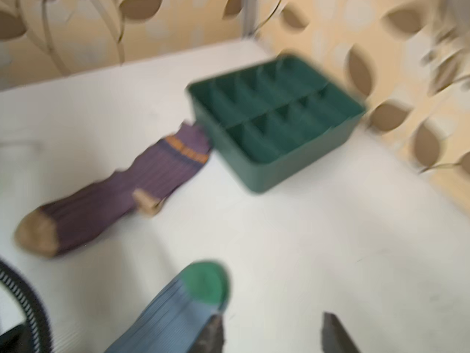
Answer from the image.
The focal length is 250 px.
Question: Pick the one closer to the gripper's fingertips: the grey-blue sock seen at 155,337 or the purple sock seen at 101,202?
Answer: grey-blue sock

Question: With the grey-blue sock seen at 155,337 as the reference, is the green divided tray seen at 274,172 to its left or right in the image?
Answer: right

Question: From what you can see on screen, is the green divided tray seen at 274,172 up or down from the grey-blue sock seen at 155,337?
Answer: up

